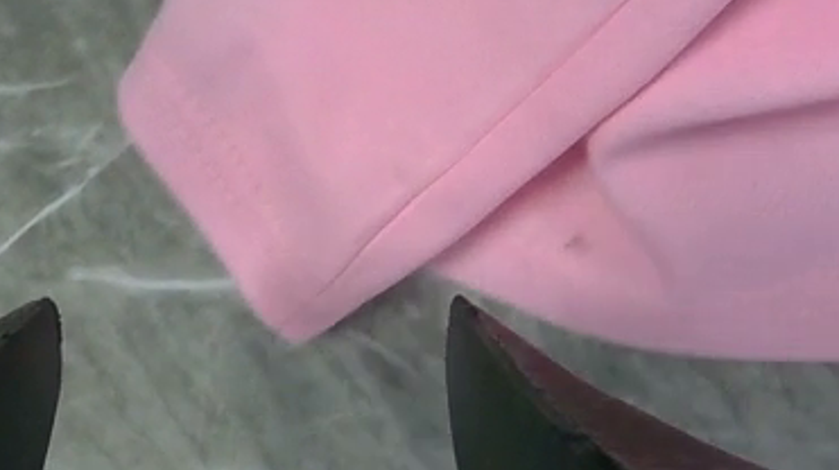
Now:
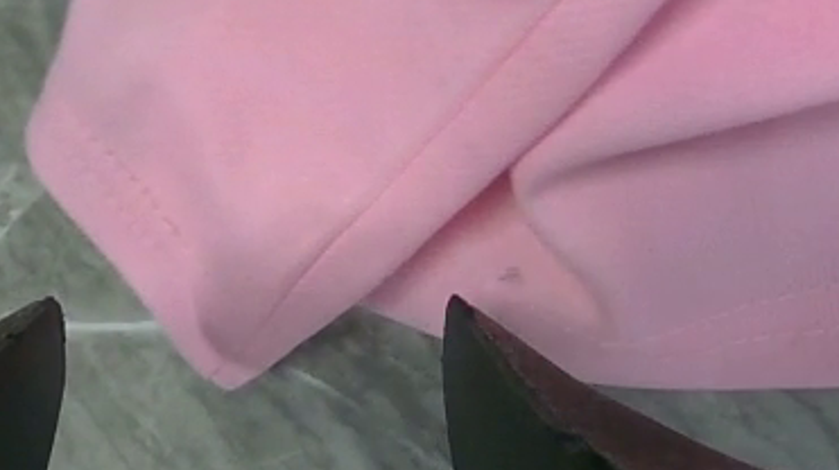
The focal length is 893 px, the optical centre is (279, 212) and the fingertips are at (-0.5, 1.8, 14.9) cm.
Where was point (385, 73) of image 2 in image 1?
[476, 41]
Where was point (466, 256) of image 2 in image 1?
[536, 222]
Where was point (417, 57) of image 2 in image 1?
[508, 27]
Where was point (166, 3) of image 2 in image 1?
out of view
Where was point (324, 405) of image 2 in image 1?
[380, 368]
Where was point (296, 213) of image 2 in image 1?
[376, 174]
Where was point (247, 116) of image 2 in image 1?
[339, 77]
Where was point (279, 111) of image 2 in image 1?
[370, 74]
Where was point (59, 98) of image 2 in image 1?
[158, 56]
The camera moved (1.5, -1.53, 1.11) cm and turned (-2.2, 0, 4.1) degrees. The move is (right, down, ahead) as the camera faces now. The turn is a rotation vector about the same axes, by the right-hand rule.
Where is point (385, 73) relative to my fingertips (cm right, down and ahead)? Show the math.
Match in image 1: (476, 41)
Lens distortion: small
Without the rotation = (476, 41) rotated by (2.2, 0, -4.1) degrees = (464, -9)
Parallax in y = -9 - 73 = -82 px
Pixels from centre = -9 - 212 = -221 px
Depth = (focal length · move down - pixels from centre · move ahead) / parallax = (893 · (-1.53) - (-221) · 1.11) / (-82) = (-1366.29 - (-245.31)) / (-82) = -1120.98 / (-82) = 13.7 cm
Right of the camera = (x - centre x) · depth / focal length = (385 - 279) · 13.7 / 893 = 1.6 cm
Down from the camera = (y - centre y) · depth / focal length = (73 - 212) · 13.7 / 893 = -2.1 cm
Offset = (right, down, depth) - fingertips = (1.6, -2.1, 13.7) - (-0.5, 1.8, 14.9) = (2.1, -3.9, -1.2) cm
Between the fingers? no
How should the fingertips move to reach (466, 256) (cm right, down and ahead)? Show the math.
Match in image 1: (536, 222)
Lens distortion: small
Without the rotation = (536, 222) rotated by (2.2, 0, -4.1) degrees = (535, 169)
Parallax in y = 169 - 256 = -87 px
Pixels from centre = 169 - 212 = -43 px
Depth = (focal length · move down - pixels from centre · move ahead) / parallax = (893 · (-1.53) - (-43) · 1.11) / (-87) = (-1366.29 - (-47.73)) / (-87) = -1318.56 / (-87) = 15.2 cm
Right of the camera = (x - centre x) · depth / focal length = (466 - 279) · 15.2 / 893 = 3.2 cm
Down from the camera = (y - centre y) · depth / focal length = (256 - 212) · 15.2 / 893 = 0.7 cm
Offset = (right, down, depth) - fingertips = (3.2, 0.7, 15.2) - (-0.5, 1.8, 14.9) = (3.7, -1.1, 0.3) cm
Between the fingers? maybe
